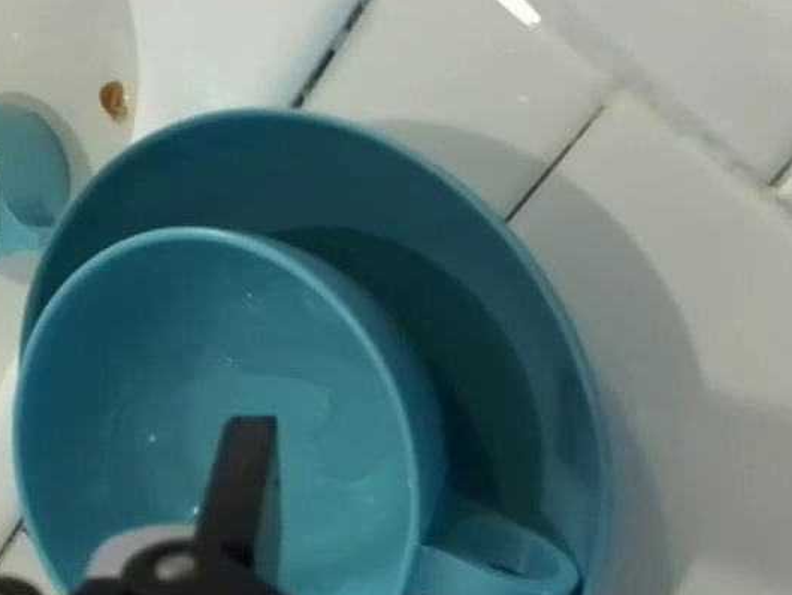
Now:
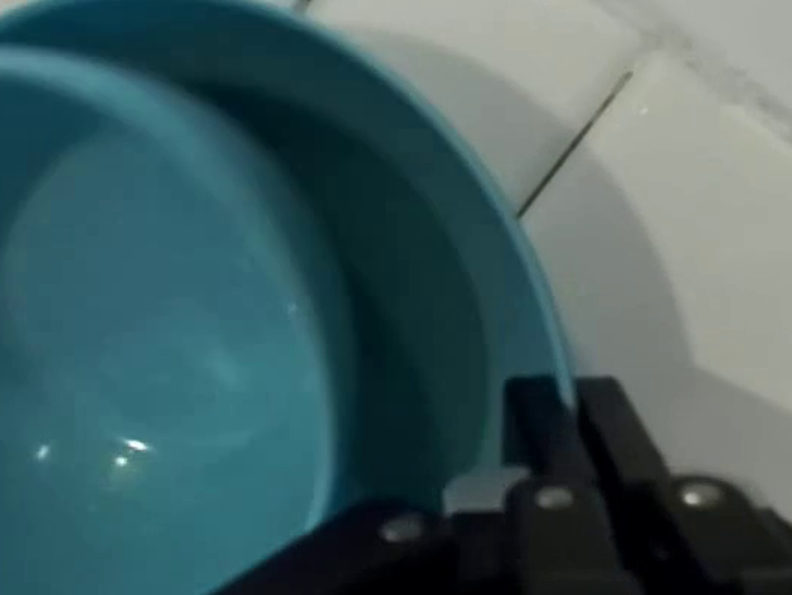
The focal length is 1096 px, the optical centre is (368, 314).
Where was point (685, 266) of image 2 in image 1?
[642, 264]
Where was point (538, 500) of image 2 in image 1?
on the gripper
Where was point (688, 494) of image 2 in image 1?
on the gripper
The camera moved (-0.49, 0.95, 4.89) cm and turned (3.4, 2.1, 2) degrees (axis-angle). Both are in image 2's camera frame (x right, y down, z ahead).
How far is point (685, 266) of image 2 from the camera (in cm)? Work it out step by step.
Same point in image 1: (642, 264)
Lens distortion: small
Without the rotation = (642, 264) rotated by (-3.4, -2.1, -2) degrees = (599, 320)
Disparity in x = 599 - 685 = -86 px
Pixels from centre = 599 - 368 = 231 px
Depth = (focal length * move right - pixels from centre * move ahead) / disparity = (1096 * (-0.49) - 231 * 4.89) / (-86) = (-537.04 - 1129.59) / (-86) = -1666.63 / (-86) = 19.4 cm
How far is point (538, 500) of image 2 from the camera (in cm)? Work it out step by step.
Same point in image 1: it moves with the camera, so can't triangulate
Estimated depth: about 12.7 cm
